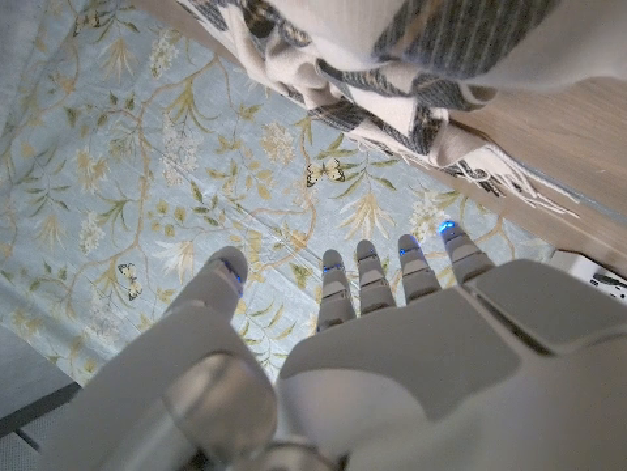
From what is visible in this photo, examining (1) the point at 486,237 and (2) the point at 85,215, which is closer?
(1) the point at 486,237

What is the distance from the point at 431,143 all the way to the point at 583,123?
0.118 metres

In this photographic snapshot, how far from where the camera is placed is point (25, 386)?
53.66 inches

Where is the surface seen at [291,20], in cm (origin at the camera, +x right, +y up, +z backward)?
(-1.0, 10.4, -15.7)

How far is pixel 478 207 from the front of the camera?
21.01 inches

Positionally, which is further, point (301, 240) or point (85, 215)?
point (85, 215)

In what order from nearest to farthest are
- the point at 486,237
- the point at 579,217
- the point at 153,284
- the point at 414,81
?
the point at 414,81 → the point at 579,217 → the point at 486,237 → the point at 153,284

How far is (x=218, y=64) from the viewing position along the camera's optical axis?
2.231ft

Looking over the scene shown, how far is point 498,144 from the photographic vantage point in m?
0.267

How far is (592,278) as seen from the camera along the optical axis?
42.1 cm

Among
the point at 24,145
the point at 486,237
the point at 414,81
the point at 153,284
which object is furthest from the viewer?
the point at 24,145

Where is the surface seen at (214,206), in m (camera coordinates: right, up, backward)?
(-0.218, 0.060, -0.686)

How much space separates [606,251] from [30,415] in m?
2.045

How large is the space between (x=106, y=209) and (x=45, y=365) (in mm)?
1097

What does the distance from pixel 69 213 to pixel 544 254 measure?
108.1cm

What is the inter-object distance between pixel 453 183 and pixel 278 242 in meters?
0.371

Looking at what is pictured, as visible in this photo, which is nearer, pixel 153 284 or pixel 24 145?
pixel 153 284

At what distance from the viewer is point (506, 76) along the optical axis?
10.6cm

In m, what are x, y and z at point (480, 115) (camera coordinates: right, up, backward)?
(0.145, 0.095, -0.240)

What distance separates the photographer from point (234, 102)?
0.672m

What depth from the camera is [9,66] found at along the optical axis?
839 millimetres

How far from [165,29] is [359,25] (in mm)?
774

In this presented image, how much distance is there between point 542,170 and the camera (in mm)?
262
